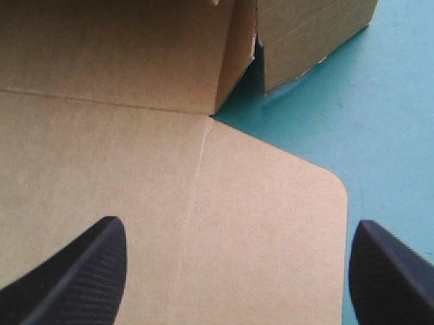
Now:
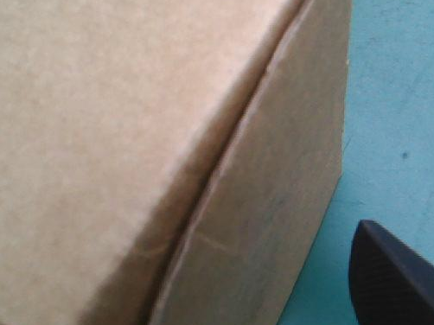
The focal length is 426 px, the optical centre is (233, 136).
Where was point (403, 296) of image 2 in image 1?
on the gripper
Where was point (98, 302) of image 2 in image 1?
on the gripper
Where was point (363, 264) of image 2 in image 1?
on the gripper
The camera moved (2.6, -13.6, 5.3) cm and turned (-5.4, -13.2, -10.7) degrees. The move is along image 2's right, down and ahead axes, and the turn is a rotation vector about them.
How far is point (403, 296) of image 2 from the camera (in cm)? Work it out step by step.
Match in image 1: it moves with the camera, so can't triangulate
Estimated depth ≈ 8.9 cm
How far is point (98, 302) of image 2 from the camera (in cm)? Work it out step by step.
Match in image 1: it moves with the camera, so can't triangulate
Estimated depth ≈ 6.0 cm
